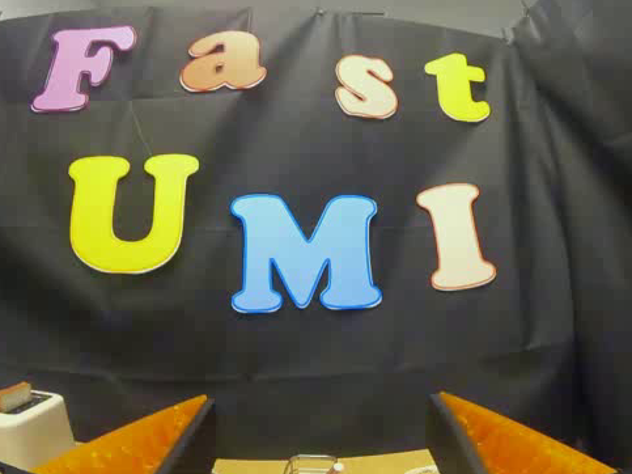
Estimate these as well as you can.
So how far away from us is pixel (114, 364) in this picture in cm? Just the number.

80.6

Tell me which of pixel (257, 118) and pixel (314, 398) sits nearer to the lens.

pixel (314, 398)

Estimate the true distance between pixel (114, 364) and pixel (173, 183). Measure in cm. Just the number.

46.7

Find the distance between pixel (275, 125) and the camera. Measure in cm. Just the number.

93.5

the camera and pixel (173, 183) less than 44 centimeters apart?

No

